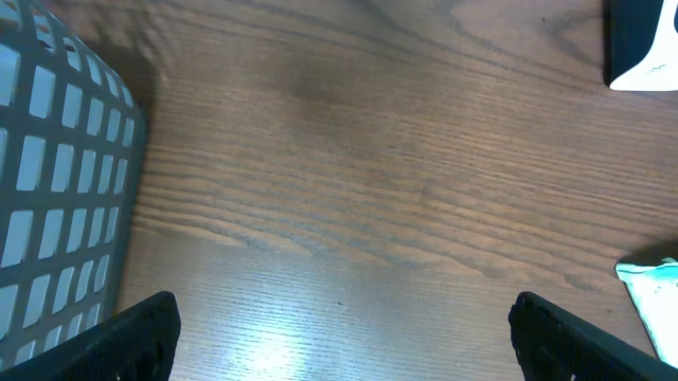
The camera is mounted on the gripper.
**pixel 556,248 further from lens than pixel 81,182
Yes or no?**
yes

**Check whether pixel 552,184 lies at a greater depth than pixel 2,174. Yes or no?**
yes

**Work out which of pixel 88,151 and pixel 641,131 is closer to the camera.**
pixel 88,151

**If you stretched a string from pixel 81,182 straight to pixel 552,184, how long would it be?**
382 mm

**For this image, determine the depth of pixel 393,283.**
318 mm

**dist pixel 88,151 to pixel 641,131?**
473 mm

